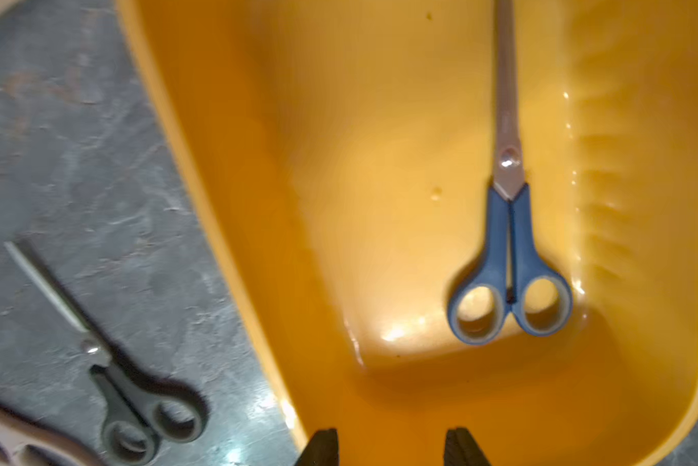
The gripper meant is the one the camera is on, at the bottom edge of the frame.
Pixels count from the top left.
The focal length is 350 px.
Relative move from jaws to the shallow yellow plastic box at (315, 62)?
1) 0.03 meters to the left; 0.09 meters up; 0.12 meters forward
2) 0.03 meters to the left; 0.09 meters down; 0.12 meters forward
3) 0.03 meters to the right; 0.09 meters up; 0.12 meters forward
4) 0.03 meters to the right; 0.09 meters down; 0.12 meters forward
1) 0.03 meters to the left; 0.09 meters up; 0.12 meters forward
State the distance between the gripper fingertips and the blue scissors at (510, 207).
1) 0.07 meters
2) 0.04 meters
3) 0.13 meters
4) 0.02 meters
3) 0.13 meters
